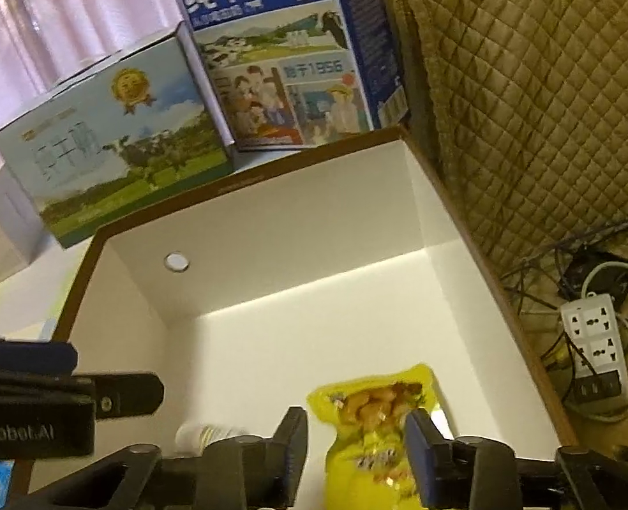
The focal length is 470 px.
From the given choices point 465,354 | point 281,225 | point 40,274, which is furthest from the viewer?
point 40,274

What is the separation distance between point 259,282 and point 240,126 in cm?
29.1

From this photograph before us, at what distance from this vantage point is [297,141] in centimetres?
57.7

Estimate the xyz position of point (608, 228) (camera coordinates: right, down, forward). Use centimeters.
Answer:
(47.9, -5.5, 67.9)

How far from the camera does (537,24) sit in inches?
20.41

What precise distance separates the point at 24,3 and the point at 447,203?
5.008 feet

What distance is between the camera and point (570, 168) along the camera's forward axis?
2.058 feet

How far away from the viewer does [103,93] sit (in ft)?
1.632

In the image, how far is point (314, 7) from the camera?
1.444 feet

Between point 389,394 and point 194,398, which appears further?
point 194,398

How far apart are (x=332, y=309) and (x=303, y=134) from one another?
27.6cm

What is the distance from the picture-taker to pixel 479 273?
0.206m

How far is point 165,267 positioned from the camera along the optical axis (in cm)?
37.1

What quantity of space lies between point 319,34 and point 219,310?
293 millimetres

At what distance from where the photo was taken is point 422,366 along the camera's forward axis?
29.4 centimetres

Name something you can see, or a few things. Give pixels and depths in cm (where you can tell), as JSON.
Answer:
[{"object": "yellow snack packet", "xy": [367, 438], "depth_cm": 25.2}, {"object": "small white pill bottle", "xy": [205, 435]}, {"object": "quilted chair", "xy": [549, 87], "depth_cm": 56.6}]

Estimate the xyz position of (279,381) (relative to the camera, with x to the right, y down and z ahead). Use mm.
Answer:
(-25, 88, 326)

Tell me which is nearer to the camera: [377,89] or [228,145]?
[377,89]
